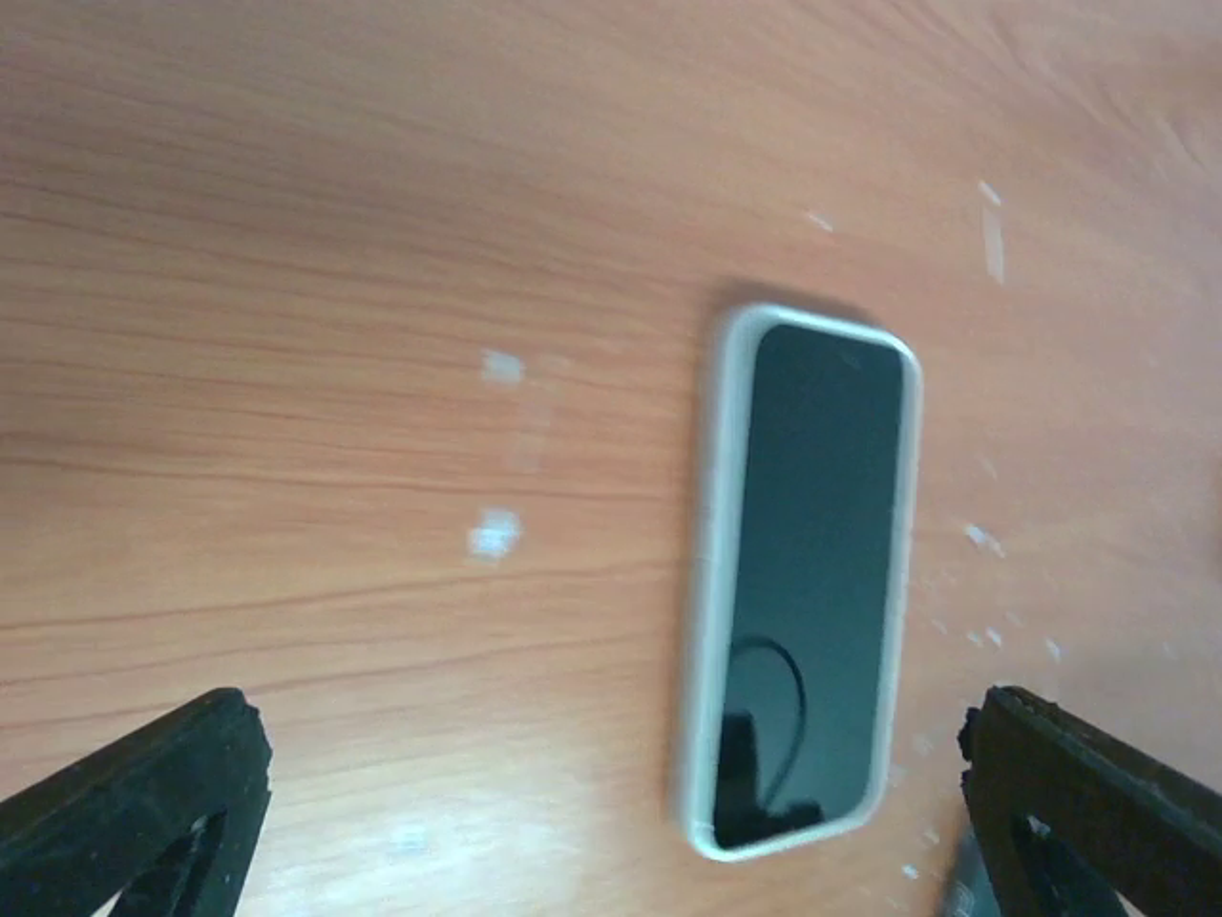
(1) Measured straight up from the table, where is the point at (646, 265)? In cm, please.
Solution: 0.0
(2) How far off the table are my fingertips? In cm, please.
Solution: 8.1
